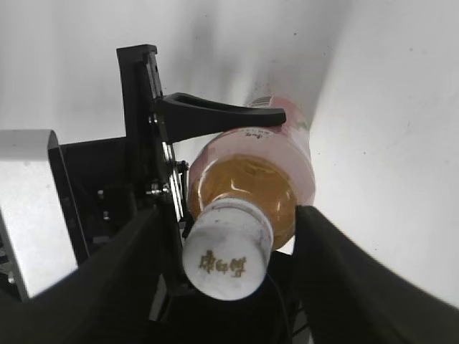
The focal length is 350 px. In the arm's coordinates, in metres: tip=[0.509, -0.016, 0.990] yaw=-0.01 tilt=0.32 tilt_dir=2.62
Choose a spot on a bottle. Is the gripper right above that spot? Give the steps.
Bottle: pixel (251, 175)
Going straight down, the gripper lands at: (227, 232)
Offset right in the image ≈ 0.003 m
Offset up in the image ≈ 0.012 m
Image right, in the arm's axes = (cos(yaw), sin(yaw)) = (cos(-0.01), sin(-0.01)) = (1.000, -0.010)
Image up, in the arm's axes = (-sin(yaw), cos(yaw)) = (0.010, 1.000)
Move = offset right × image right + offset up × image up = 0.003 × (1.000, -0.010) + 0.012 × (0.010, 1.000) = (0.003, 0.012) m
New position = tip + move = (0.509, -0.016) + (0.003, 0.012) = (0.512, -0.004) m
Length of the move = √(0.003² + 0.012²) = 0.012 m
Lined up (within 0.02 m)? 0.012 < 0.02, so yes
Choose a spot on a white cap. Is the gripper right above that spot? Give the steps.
White cap: pixel (228, 244)
Going straight down, the gripper lands at: (227, 232)
Offset right in the image ≈ 0.004 m
Offset up in the image ≈ 0.002 m
Image right, in the arm's axes = (cos(yaw), sin(yaw)) = (cos(-0.01), sin(-0.01)) = (1.000, -0.010)
Image up, in the arm's axes = (-sin(yaw), cos(yaw)) = (0.010, 1.000)
Move = offset right × image right + offset up × image up = 0.004 × (1.000, -0.010) + 0.002 × (0.010, 1.000) = (0.004, 0.002) m
New position = tip + move = (0.509, -0.016) + (0.004, 0.002) = (0.513, -0.014) m
Length of the move = √(0.004² + 0.002²) = 0.004 m
Lined up (within 0.02 m)? 0.004 < 0.02, so yes
